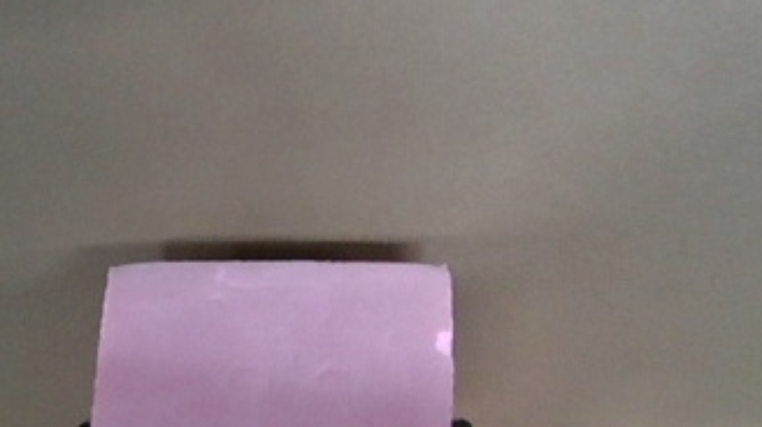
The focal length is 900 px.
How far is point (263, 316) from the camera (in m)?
0.139
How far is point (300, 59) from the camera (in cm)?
16.2
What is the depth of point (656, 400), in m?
0.195
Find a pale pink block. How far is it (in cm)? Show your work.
Location: (272, 416)
Edge pixels: (94, 417), (449, 417)
Apparent size = 449 - 94 = 355 px
Physical size ~ 5.3 cm
Depth = focal length * physical size / apparent size = 900 * 5.3 / 355 = 13.4 cm
